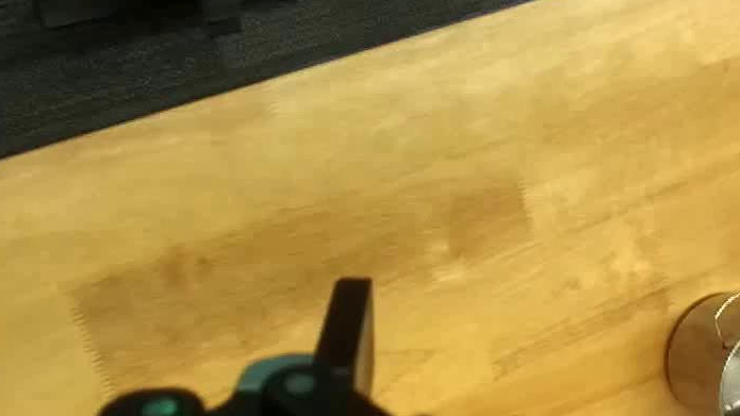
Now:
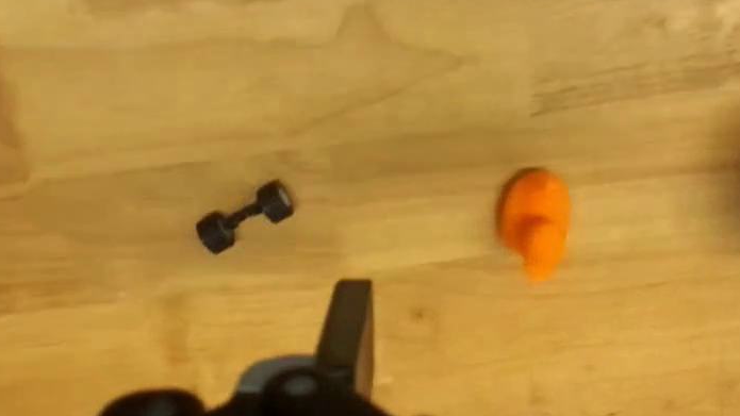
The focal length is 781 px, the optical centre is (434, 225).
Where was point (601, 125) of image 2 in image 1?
[550, 371]
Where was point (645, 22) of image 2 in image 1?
[564, 287]
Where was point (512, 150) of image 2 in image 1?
[486, 410]
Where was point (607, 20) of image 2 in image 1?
[536, 293]
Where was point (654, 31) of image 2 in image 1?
[572, 291]
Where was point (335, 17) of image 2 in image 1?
hidden
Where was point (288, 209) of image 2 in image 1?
out of view
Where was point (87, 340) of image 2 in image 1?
out of view
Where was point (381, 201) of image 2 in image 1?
out of view
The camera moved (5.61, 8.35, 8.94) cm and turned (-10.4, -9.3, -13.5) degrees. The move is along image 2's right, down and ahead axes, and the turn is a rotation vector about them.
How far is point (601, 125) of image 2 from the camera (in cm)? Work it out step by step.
Match in image 1: (550, 371)
Lens distortion: small
With the camera's turn undone = (550, 371) rotated by (10.4, 9.3, 13.5) degrees = (657, 269)
Shift in y = 269 - 125 = 144 px
Pixels from centre = 269 - 225 = 44 px
Depth = (focal length · move down - pixels from centre · move ahead) / shift = (781 · 8.35 - 44 · 8.94) / 144 = (6521.35 - 393.36) / 144 = 6127.99 / 144 = 42.6 cm
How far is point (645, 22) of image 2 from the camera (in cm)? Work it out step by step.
Match in image 1: (564, 287)
Lens distortion: small
With the camera's turn undone = (564, 287) rotated by (10.4, 9.3, 13.5) degrees = (696, 191)
Shift in y = 191 - 22 = 169 px
Pixels from centre = 191 - 225 = -34 px
Depth = (focal length · move down - pixels from centre · move ahead) / shift = (781 · 8.35 - (-34) · 8.94) / 169 = (6521.35 - (-303.96)) / 169 = 6825.31 / 169 = 40.4 cm
